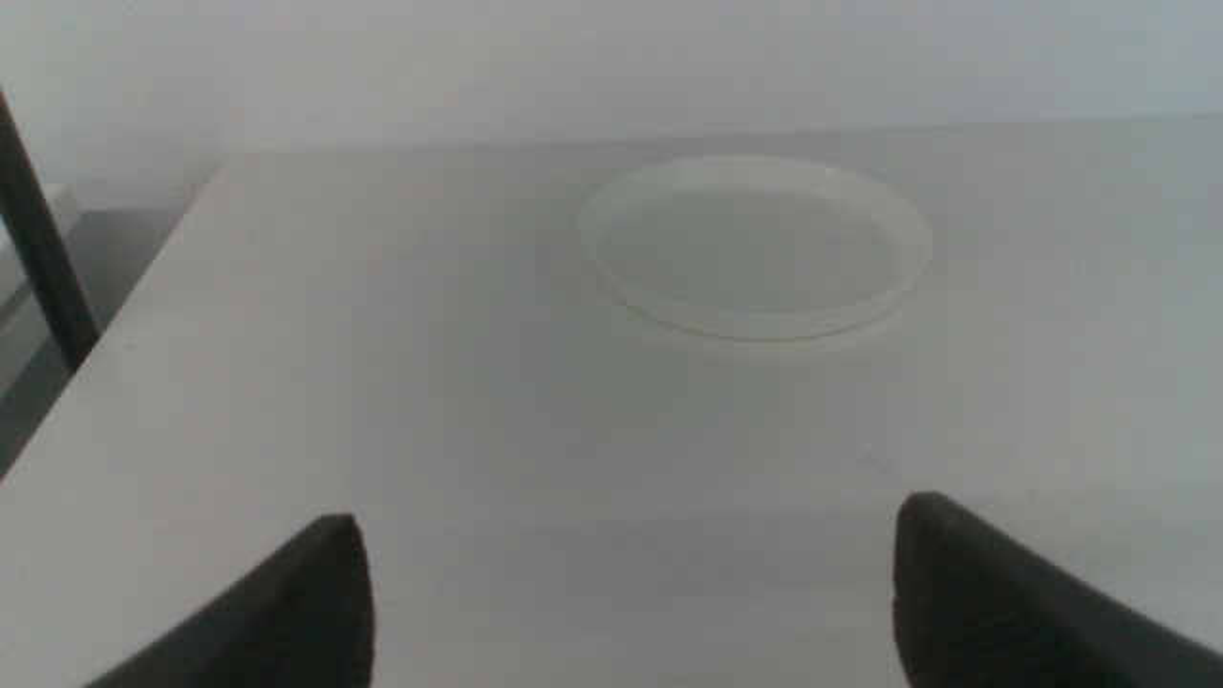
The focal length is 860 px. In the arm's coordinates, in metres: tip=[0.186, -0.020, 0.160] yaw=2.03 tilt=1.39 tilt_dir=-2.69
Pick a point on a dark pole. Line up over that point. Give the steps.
Dark pole: at (23, 203)
Spot straight below the gripper: below the picture
Error right in the picture ≈ -0.251 m
Error up in the picture ≈ 0.267 m
Picture right, in the arm's axes = (cos(yaw), sin(yaw)) = (cos(2.03), sin(2.03)) = (-0.443, 0.896)
Picture up, in the arm's axes = (-sin(yaw), cos(yaw)) = (-0.896, -0.443)
Move = error right × picture right + error up × picture up = -0.251 × (-0.443, 0.896) + 0.267 × (-0.896, -0.443) = (-0.128, -0.343) m
Goal = tip + move = (0.186, -0.020) + (-0.128, -0.343) = (0.058, -0.363) m
Distance to move = √((-0.128)² + (-0.343)²) = 0.366 m
Lined up before moving (within 0.02 m)? 0.366 ≥ 0.02, so no
